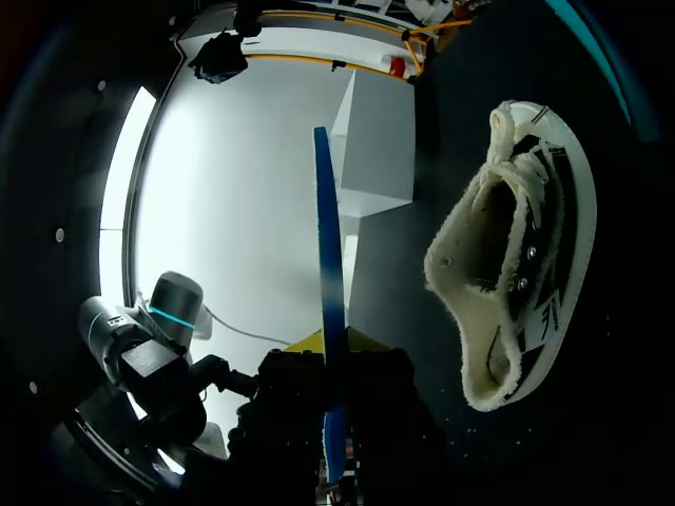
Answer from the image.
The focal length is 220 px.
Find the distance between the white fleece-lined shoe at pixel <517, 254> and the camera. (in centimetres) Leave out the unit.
8.6
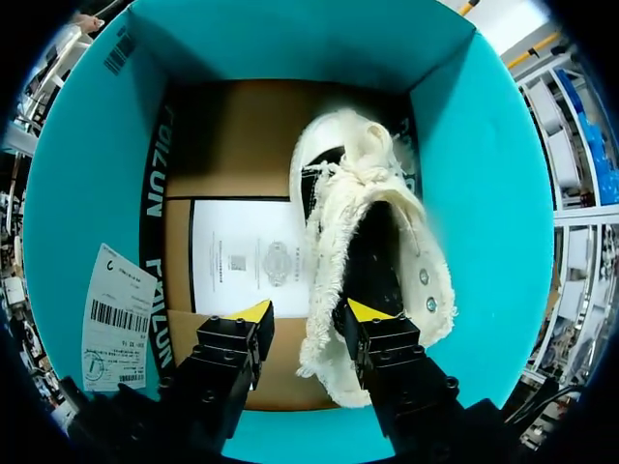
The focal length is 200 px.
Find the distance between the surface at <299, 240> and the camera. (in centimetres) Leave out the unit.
18.4
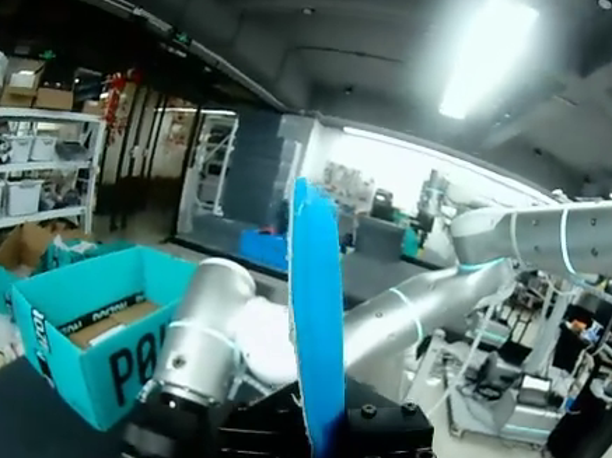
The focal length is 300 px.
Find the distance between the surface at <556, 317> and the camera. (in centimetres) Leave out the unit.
138.6
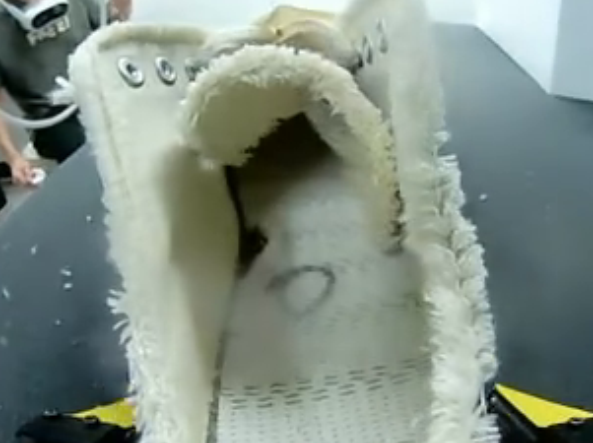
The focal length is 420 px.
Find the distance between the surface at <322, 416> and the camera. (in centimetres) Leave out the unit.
9.9
